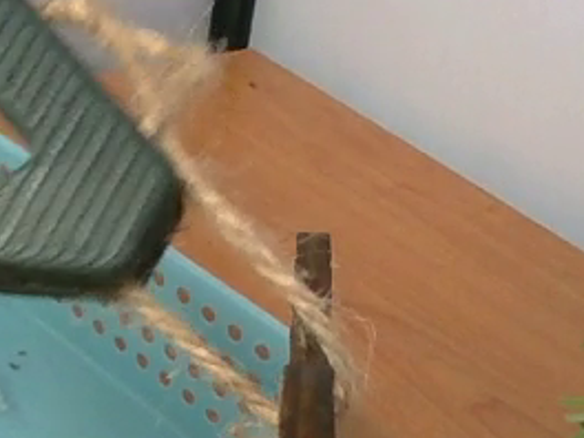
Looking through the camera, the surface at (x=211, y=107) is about 692 mm away.
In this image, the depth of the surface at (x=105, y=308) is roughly 403 mm.
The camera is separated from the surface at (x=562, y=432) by 446 mm.
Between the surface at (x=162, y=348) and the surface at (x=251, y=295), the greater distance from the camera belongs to the surface at (x=251, y=295).
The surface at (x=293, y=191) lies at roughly 604 mm from the camera.
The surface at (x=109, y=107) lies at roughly 95 mm from the camera.
